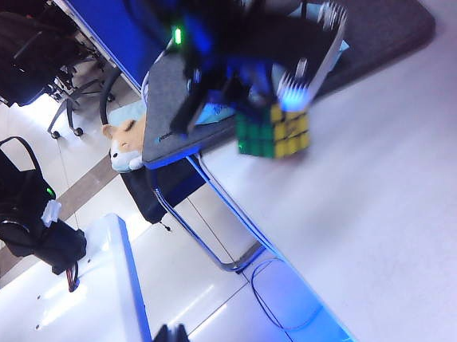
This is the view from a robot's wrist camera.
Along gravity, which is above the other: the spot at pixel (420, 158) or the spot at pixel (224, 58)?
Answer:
the spot at pixel (224, 58)
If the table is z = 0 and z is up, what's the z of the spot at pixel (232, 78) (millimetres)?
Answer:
157 millimetres
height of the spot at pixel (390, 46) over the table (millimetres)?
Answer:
21 millimetres
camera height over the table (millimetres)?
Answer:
305 millimetres
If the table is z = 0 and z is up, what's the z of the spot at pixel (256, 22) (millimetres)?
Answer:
177 millimetres
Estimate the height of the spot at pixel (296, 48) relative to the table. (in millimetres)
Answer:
171 millimetres
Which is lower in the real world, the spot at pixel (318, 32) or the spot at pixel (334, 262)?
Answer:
the spot at pixel (334, 262)
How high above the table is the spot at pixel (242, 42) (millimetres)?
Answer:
176 millimetres
